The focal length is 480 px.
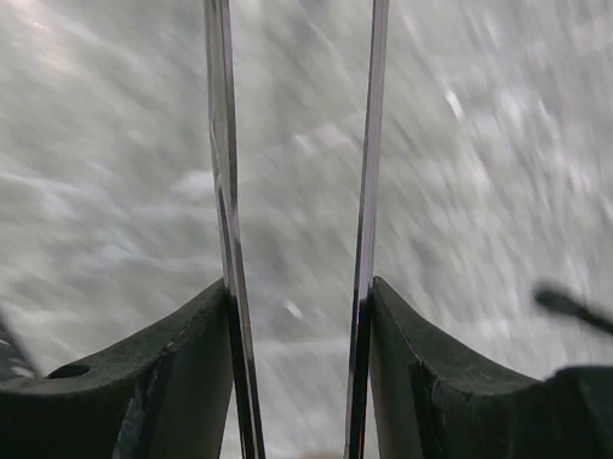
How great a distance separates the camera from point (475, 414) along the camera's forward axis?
45 millimetres

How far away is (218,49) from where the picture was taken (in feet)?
0.726

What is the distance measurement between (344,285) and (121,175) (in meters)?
0.132

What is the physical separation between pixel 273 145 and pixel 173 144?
1.89 inches

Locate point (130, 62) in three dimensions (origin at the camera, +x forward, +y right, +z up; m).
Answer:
(0.215, -0.079, 0.075)

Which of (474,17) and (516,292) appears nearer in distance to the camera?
(474,17)

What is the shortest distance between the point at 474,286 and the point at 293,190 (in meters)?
0.131

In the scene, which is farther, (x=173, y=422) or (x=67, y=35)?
(x=67, y=35)

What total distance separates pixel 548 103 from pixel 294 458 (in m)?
0.264

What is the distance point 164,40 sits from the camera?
21.5 cm

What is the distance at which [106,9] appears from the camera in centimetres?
20.7

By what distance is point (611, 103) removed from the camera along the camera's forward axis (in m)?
0.275

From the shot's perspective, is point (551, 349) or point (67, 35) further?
point (551, 349)

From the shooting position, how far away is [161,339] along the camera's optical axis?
93mm

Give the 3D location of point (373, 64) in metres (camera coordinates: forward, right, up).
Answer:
(0.238, 0.034, 0.083)

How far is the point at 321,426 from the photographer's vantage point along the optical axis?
30.0cm

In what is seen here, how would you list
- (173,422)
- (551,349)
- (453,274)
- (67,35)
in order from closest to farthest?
(173,422) < (67,35) < (453,274) < (551,349)

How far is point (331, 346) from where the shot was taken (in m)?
0.284

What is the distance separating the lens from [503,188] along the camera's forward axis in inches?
10.89

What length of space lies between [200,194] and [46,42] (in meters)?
0.093

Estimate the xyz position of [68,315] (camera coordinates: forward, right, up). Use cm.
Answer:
(24.4, -12.1, -4.4)

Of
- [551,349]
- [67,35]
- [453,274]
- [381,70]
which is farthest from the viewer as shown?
[551,349]

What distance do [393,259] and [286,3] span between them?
0.147m
